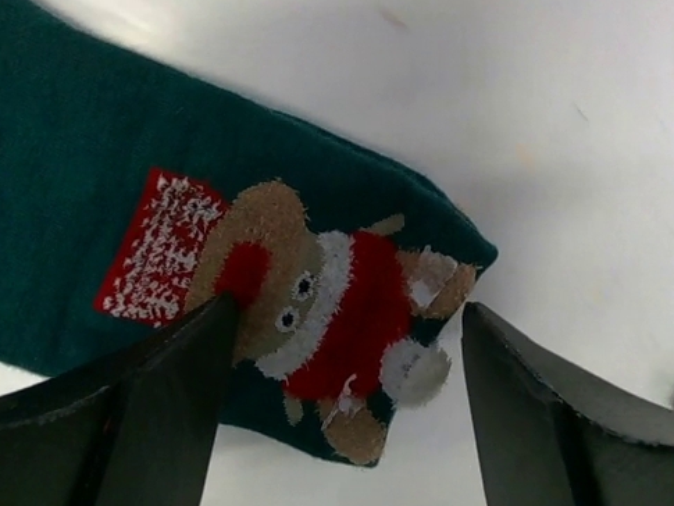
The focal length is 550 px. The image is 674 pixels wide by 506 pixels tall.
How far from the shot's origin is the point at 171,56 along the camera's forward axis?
13.7 cm

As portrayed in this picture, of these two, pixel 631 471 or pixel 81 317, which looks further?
pixel 81 317

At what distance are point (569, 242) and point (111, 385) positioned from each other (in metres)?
0.14

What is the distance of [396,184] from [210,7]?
2.58 inches

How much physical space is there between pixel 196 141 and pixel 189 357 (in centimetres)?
5.6

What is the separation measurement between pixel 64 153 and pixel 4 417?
81mm

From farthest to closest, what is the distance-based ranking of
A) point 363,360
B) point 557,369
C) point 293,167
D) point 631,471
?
1. point 363,360
2. point 293,167
3. point 557,369
4. point 631,471

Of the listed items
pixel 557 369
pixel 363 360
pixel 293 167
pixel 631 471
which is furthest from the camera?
pixel 363 360

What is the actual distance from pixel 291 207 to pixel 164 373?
0.197ft

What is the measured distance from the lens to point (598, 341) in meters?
0.19

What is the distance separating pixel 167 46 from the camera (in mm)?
136

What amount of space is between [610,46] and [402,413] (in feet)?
0.44

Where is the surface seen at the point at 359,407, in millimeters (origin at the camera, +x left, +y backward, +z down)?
(-7, -170, 48)

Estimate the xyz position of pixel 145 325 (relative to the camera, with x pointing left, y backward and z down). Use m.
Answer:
(0.052, -0.150, 0.020)

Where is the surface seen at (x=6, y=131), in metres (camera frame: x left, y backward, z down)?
(0.078, -0.132, -0.029)

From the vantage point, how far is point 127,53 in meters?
0.13

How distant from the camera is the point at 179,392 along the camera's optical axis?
0.365ft

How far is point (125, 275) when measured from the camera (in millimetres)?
145

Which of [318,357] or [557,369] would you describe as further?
[318,357]

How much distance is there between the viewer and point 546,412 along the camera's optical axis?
7.9 centimetres

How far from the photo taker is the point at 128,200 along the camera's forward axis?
14.0 cm

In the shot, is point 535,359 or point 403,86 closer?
point 535,359

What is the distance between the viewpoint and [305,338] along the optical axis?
160 mm
